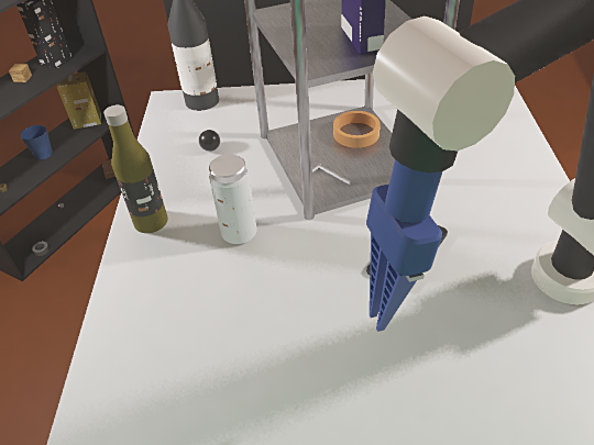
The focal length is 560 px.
Along the camera's viewing axis, the ball seen at [209, 140] is 110.1 centimeters out.
Looking at the surface at [384, 106] and the bottle seen at [135, 175], the camera sits closer to the bottle seen at [135, 175].
The estimated distance from the bottle seen at [135, 175] to the surface at [293, 175] is 29.3 centimeters.
From the camera's viewpoint, the farther of the surface at [381, 140] and the jar seen at [232, 198] is the surface at [381, 140].
The distance between the lens and the surface at [293, 175] is 104.7 centimeters.
The camera sees the surface at [586, 230] at a depth of 73.3 centimeters.
